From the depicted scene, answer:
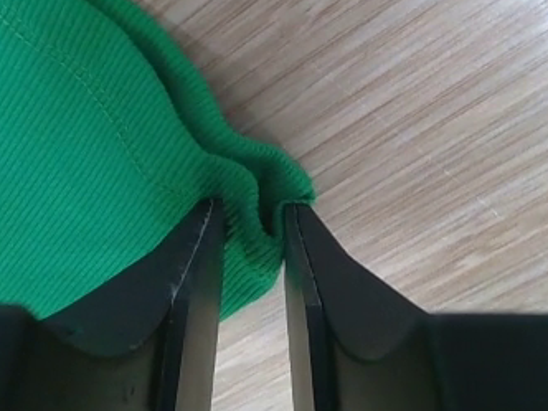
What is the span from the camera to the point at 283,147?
5.81 inches

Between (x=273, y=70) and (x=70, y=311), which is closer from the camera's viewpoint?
(x=70, y=311)

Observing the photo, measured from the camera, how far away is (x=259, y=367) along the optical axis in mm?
180

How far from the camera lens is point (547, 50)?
0.131 m

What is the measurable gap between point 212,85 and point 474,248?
0.073m

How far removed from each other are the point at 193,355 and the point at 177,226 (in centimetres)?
3.5

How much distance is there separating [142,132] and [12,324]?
0.352 feet

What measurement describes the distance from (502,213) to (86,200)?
0.098 metres

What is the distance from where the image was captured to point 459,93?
13.7 cm

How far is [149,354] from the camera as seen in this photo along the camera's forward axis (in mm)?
64

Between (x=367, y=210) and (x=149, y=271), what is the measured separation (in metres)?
0.067

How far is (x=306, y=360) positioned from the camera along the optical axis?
0.088 m

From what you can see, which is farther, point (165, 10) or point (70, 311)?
point (165, 10)

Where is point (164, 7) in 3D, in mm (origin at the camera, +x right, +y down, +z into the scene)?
(-23, -42, 134)

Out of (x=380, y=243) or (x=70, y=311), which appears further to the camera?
(x=380, y=243)

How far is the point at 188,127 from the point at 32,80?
0.037 metres

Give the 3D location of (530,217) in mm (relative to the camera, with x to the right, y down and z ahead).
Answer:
(59, 2, 150)

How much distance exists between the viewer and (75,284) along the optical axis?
170 mm

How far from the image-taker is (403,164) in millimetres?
147

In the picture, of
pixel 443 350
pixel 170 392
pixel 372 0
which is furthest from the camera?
pixel 372 0

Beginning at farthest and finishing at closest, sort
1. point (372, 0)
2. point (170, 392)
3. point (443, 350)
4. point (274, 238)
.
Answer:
point (274, 238), point (372, 0), point (170, 392), point (443, 350)

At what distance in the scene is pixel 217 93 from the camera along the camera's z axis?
0.468ft

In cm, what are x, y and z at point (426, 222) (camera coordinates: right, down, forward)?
(3.6, 0.4, 15.3)
